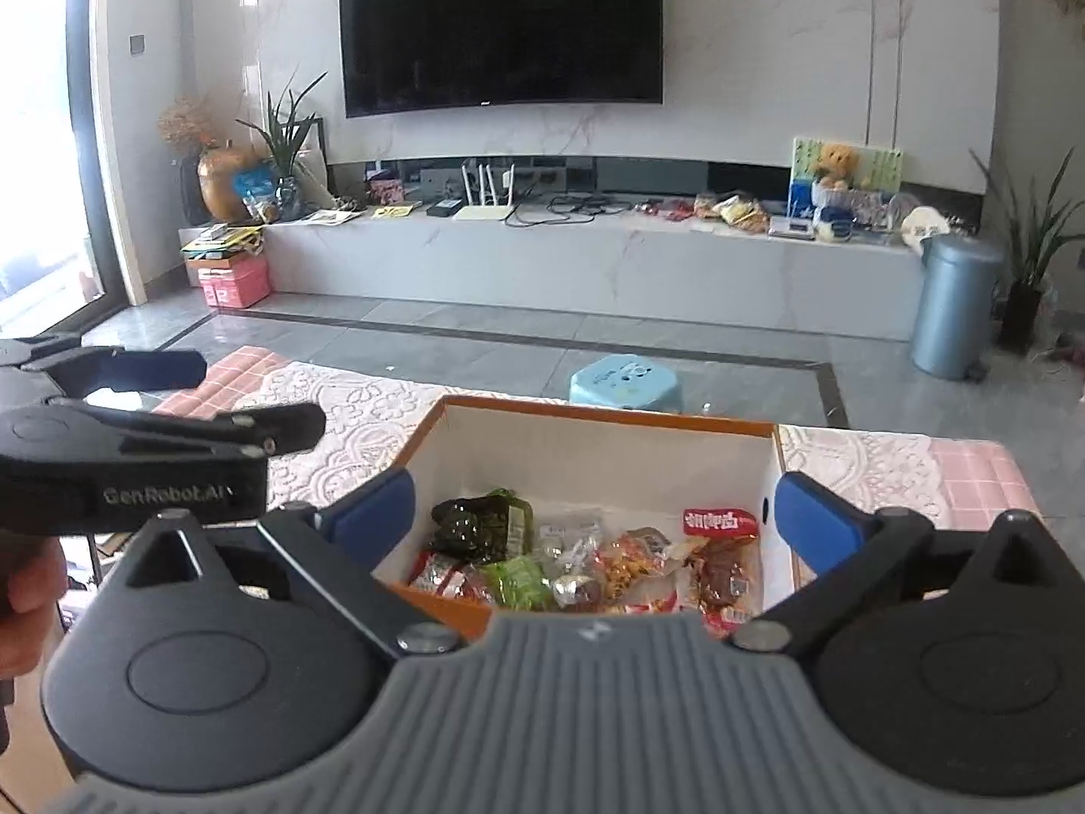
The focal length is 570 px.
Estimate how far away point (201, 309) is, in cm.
196.7
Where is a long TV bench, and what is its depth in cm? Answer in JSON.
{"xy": [591, 262], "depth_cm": 176.5}
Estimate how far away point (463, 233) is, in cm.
180.2
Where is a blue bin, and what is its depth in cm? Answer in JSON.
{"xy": [955, 306], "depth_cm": 136.6}
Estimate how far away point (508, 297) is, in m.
1.875
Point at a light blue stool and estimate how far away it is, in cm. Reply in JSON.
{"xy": [627, 380], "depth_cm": 119.4}
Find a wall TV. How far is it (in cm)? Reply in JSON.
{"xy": [502, 7], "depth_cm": 157.3}
